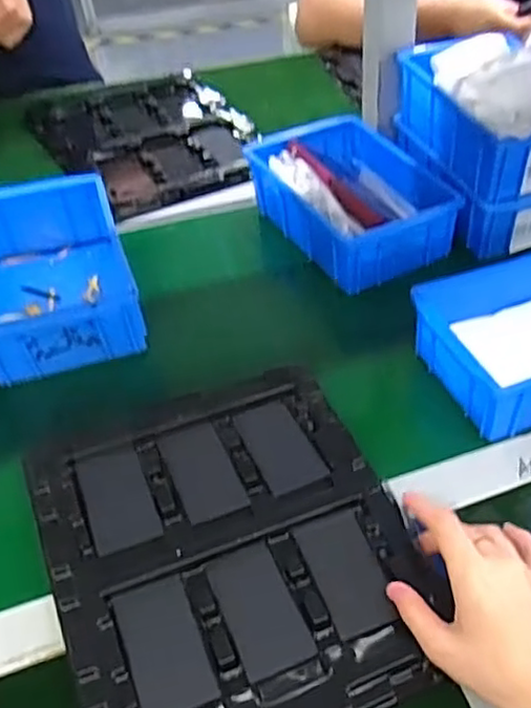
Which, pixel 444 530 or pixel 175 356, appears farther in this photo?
pixel 175 356

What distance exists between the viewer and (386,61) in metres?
0.767

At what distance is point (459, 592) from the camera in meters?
0.356

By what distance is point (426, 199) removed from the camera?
708 mm

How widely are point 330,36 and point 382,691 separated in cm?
96.6

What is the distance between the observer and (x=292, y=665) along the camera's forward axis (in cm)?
38.6

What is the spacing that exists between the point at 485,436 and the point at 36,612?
33.6 centimetres

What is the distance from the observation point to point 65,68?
1.076 metres

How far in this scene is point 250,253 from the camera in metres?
0.781

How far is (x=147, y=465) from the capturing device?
0.513 meters

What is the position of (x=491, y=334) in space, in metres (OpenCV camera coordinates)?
(0.251, -0.020, 0.753)

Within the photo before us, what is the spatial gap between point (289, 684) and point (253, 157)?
53.3cm

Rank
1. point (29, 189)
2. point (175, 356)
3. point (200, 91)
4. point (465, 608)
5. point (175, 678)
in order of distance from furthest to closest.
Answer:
point (200, 91)
point (29, 189)
point (175, 356)
point (175, 678)
point (465, 608)

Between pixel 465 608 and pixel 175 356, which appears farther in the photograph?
pixel 175 356

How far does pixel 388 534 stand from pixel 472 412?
0.450ft

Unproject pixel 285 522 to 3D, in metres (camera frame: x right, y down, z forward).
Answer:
(0.015, 0.115, 0.460)

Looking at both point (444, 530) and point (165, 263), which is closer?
point (444, 530)

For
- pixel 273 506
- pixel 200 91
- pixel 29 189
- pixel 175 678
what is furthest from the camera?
pixel 200 91

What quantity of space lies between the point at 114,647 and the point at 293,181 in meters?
0.473

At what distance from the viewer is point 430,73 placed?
0.743 m

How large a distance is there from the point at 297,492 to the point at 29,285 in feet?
1.190

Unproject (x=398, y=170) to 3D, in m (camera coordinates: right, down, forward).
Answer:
(0.139, -0.181, 0.737)

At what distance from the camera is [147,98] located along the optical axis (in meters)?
0.979
